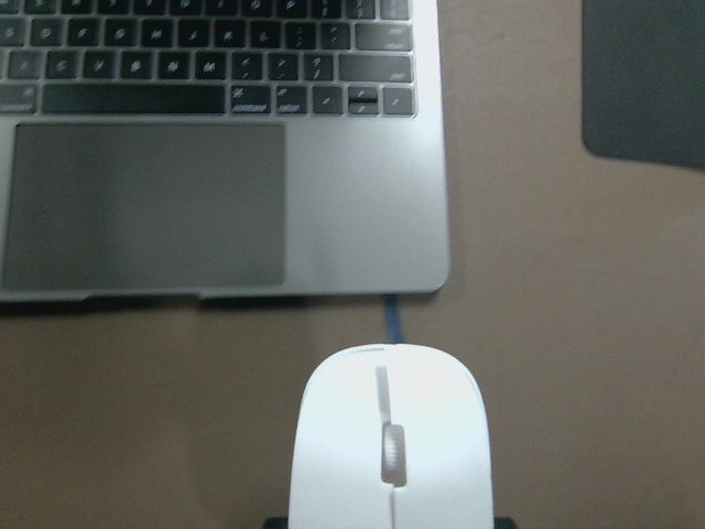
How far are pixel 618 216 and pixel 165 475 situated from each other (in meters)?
0.275

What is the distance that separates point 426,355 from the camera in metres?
0.154

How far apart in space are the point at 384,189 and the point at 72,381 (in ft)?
0.605

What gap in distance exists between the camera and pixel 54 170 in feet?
0.864

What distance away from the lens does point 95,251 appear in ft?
0.846

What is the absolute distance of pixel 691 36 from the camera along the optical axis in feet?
1.020

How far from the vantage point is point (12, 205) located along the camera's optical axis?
259 mm

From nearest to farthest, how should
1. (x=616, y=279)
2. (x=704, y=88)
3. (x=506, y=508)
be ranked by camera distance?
(x=506, y=508) < (x=616, y=279) < (x=704, y=88)

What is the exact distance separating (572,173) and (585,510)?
17.9 cm

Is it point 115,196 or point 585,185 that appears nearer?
point 115,196

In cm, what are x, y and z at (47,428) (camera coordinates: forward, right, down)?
(24.6, -14.7, 7.7)

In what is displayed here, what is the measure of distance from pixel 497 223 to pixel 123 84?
213 mm

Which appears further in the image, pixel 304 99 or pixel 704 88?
pixel 704 88

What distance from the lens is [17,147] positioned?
263 mm

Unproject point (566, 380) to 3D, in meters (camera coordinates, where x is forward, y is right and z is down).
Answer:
(0.270, 0.112, 0.060)

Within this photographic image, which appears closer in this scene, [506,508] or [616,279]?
[506,508]

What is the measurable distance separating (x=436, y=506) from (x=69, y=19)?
0.974ft

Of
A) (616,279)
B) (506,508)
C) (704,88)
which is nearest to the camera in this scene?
(506,508)

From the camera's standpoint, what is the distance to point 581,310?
0.277 m

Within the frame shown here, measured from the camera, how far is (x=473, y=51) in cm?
29.8

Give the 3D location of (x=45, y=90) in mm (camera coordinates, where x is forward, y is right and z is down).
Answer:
(267, -161, -93)

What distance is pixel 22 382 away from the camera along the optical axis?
0.815ft

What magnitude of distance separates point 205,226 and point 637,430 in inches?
9.81
